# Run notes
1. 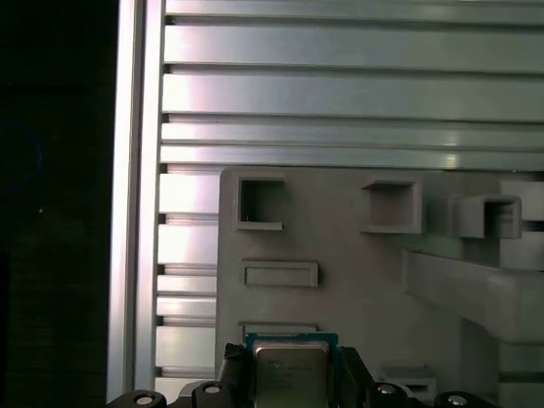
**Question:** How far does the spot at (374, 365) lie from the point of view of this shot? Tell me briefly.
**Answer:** Roughly 0.290 m from the viewpoint.

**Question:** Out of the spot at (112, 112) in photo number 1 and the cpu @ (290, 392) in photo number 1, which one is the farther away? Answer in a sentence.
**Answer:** That's the spot at (112, 112) in photo number 1.

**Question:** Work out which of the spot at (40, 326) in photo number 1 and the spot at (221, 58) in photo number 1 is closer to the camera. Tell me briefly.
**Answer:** Closer: the spot at (221, 58) in photo number 1

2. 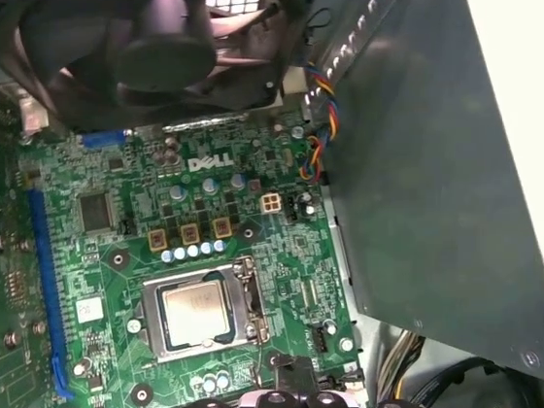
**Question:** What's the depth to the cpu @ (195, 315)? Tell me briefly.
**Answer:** Roughly 0.212 m.

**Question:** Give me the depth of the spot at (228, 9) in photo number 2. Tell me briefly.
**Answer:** 0.163 m, roughly.

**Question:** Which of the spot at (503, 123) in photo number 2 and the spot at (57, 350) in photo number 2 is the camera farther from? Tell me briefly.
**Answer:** Probably the spot at (57, 350) in photo number 2.

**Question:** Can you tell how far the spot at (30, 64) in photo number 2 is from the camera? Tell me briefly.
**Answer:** Around 0.126 m.

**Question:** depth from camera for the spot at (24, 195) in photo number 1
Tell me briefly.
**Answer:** Roughly 1.155 m.

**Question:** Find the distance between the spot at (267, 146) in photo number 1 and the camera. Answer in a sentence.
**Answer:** I'd say 0.304 m.

